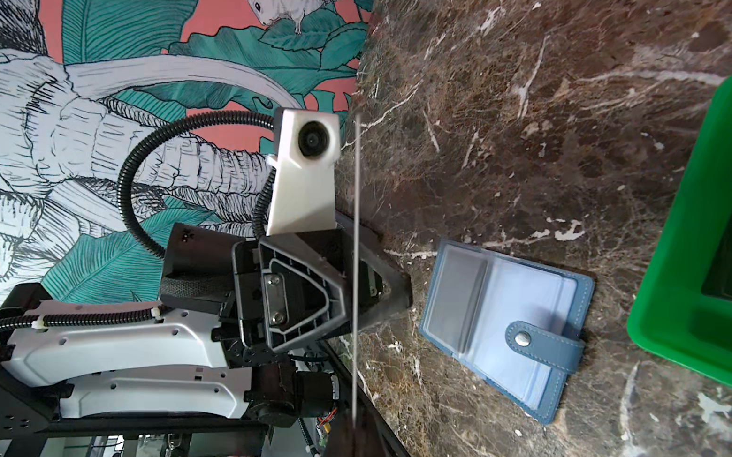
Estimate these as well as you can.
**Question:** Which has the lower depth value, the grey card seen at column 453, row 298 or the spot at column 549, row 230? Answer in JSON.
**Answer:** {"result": "spot at column 549, row 230"}

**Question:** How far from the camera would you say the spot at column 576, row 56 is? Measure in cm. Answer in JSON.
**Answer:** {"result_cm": 27.9}

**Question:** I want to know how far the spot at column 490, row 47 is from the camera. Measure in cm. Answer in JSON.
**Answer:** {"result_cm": 37.3}

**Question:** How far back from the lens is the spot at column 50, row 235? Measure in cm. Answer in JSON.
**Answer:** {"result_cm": 55.2}

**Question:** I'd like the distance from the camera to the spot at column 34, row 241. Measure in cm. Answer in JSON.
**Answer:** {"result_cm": 54.1}

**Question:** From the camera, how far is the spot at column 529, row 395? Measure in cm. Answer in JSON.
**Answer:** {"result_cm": 23.7}

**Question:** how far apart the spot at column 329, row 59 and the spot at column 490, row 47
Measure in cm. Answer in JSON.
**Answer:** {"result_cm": 48.1}

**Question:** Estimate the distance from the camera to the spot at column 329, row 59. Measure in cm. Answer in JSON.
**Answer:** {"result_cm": 75.8}

